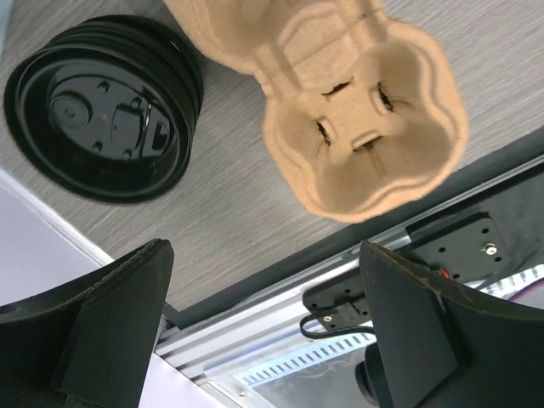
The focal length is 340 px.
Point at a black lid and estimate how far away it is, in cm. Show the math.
Position in the image: (103, 105)
Opposite edges: (81, 194), (121, 16)
Size in pixels = sqrt((121 - 81)**2 + (194 - 16)**2) = 182 px
Physical size ~ 10.4 cm
Depth = focal length * physical size / size in pixels = 340 * 10.4 / 182 = 19.4 cm
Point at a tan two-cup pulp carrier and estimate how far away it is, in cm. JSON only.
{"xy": [365, 131], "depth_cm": 22.7}
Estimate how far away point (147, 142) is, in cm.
18.8
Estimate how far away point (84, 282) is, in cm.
9.4
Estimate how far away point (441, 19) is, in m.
0.222
